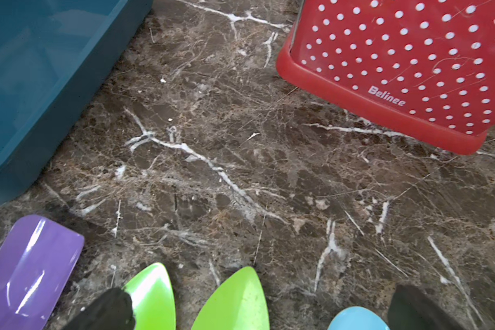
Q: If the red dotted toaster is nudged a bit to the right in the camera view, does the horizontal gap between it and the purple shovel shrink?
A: no
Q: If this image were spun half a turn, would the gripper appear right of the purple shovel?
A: no
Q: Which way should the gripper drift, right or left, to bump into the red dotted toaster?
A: right
